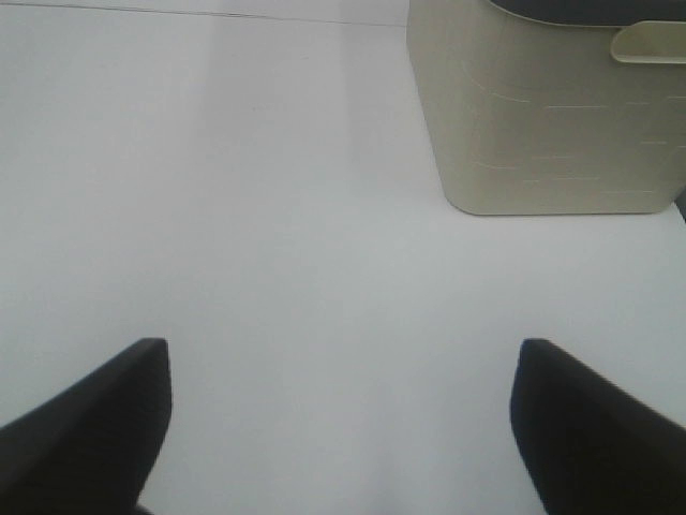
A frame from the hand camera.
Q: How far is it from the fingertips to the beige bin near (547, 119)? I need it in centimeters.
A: The fingertips are 33.7 cm from the beige bin near (547, 119).
